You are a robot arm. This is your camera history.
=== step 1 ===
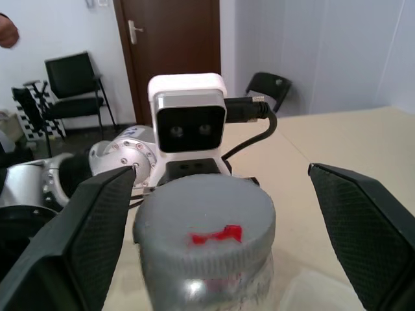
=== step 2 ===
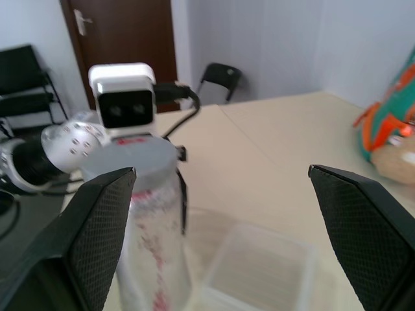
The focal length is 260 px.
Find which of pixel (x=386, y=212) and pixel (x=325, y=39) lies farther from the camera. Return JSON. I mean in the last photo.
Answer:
{"result": "pixel (x=325, y=39)"}
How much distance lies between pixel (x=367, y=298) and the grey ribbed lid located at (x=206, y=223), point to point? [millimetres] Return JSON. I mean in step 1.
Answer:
{"result_mm": 48}
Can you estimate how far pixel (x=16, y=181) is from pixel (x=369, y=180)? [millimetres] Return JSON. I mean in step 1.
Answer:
{"result_mm": 286}
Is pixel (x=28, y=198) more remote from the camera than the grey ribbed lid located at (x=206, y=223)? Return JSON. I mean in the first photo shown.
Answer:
{"result": true}
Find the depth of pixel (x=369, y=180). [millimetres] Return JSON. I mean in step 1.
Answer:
{"result_mm": 75}
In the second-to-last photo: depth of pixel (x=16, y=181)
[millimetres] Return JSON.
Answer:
{"result_mm": 245}
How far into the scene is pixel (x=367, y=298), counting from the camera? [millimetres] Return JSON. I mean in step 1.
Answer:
{"result_mm": 68}
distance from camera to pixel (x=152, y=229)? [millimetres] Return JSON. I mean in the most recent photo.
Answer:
{"result_mm": 157}
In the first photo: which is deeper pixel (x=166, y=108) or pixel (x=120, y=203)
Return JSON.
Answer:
{"result": "pixel (x=166, y=108)"}
